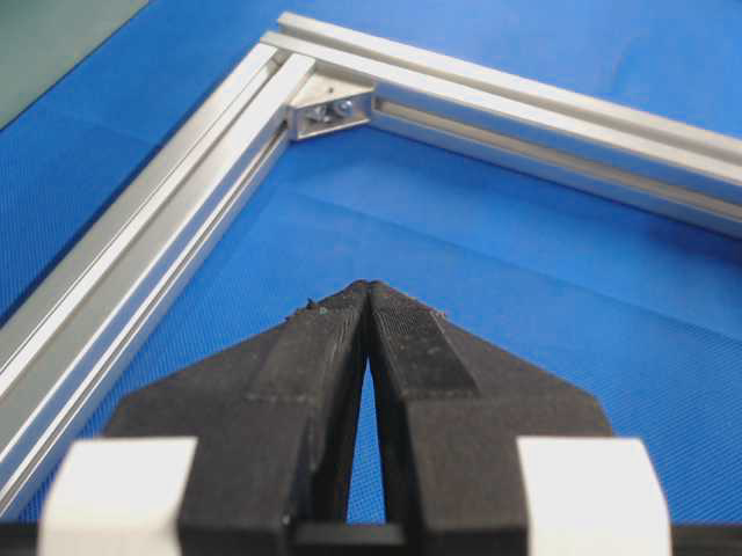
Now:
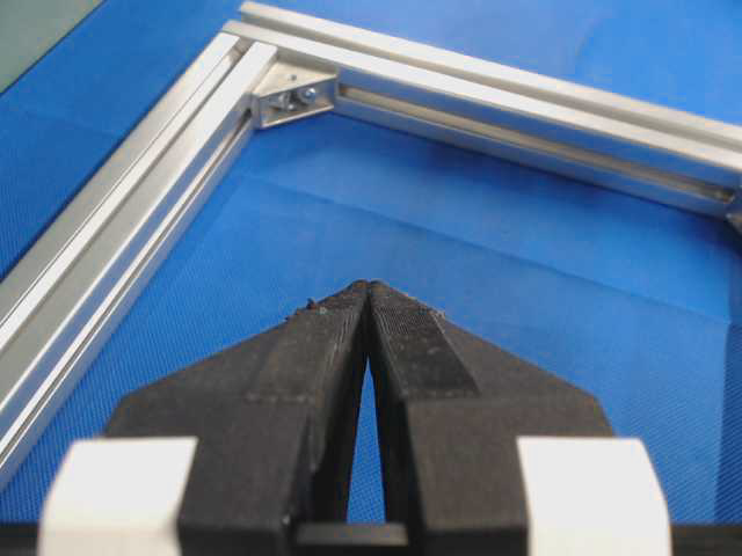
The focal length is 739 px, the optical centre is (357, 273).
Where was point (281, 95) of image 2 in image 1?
[317, 107]
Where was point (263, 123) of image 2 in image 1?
[299, 134]
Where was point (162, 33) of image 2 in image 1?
[201, 42]
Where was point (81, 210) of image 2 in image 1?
[119, 217]
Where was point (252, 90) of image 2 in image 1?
[289, 102]
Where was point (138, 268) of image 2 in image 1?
[172, 276]
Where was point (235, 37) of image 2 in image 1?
[273, 48]
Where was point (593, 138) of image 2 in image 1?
[630, 159]
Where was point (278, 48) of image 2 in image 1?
[316, 60]
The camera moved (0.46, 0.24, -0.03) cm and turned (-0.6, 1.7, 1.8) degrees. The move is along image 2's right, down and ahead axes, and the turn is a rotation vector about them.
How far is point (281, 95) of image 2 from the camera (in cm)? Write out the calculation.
In image 1: (317, 107)
Lens distortion: small
With the camera's turn undone = (317, 107) rotated by (0.6, -1.7, -1.8) degrees = (290, 100)
Parallax in x = 290 - 281 = 9 px, too small to triangulate
Depth by eye ~ 35.8 cm
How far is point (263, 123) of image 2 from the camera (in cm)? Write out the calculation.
In image 1: (299, 134)
Lens distortion: small
With the camera's turn undone = (299, 134) rotated by (0.6, -1.7, -1.8) degrees = (272, 128)
Parallax in x = 272 - 263 = 9 px, too small to triangulate
Depth by eye ~ 35.9 cm
